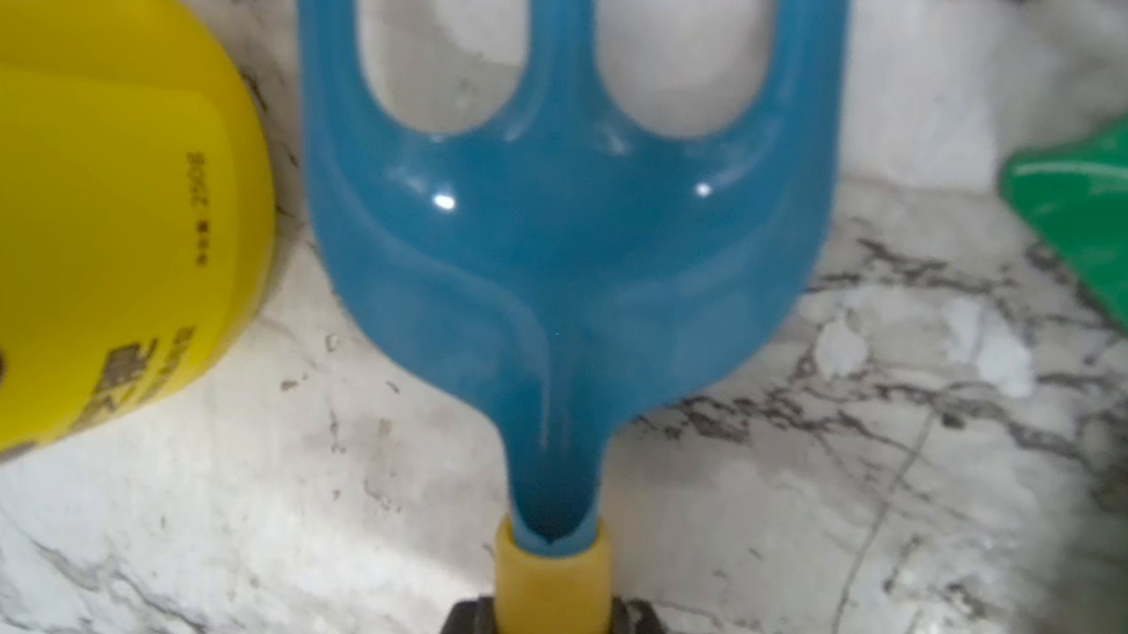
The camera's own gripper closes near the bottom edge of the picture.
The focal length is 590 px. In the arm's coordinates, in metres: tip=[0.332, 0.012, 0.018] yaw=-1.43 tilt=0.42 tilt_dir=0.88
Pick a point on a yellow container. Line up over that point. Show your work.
Yellow container: pixel (13, 170)
Going straight down, the gripper lands at: (544, 628)
Offset right in the image ≈ -0.046 m
Offset up in the image ≈ 0.068 m
Image right, in the arm's axes = (cos(yaw), sin(yaw)) = (cos(-1.43), sin(-1.43)) = (0.140, -0.990)
Image up, in the arm's axes = (-sin(yaw), cos(yaw)) = (0.990, 0.140)
Move = offset right × image right + offset up × image up = -0.046 × (0.140, -0.990) + 0.068 × (0.990, 0.140) = (0.061, 0.055) m
New position = tip + move = (0.332, 0.012) + (0.061, 0.055) = (0.393, 0.067) m
Distance to move = √(0.061² + 0.055²) = 0.082 m
Lined up to begin with (within 0.02 m)? 0.082 ≥ 0.02, so no
